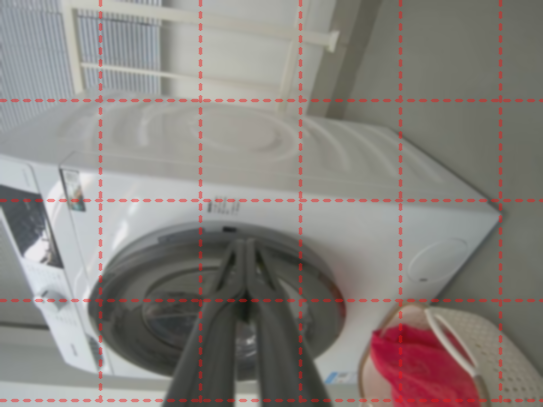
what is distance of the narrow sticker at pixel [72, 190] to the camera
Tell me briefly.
That's 36.8 cm.
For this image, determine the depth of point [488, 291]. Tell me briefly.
Close to 52.0 cm.
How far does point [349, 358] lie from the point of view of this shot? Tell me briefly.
Point [349, 358] sits about 67.5 cm away.
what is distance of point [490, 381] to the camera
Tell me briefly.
Maybe 33.4 cm.
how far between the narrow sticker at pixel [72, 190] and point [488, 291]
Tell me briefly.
About 70.4 cm, straight-line.
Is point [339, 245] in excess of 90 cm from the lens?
No
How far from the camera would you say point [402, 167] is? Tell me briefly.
I'd say 51.7 cm.
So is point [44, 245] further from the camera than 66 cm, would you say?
No
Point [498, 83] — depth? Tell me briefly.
Point [498, 83] sits about 54.0 cm away.
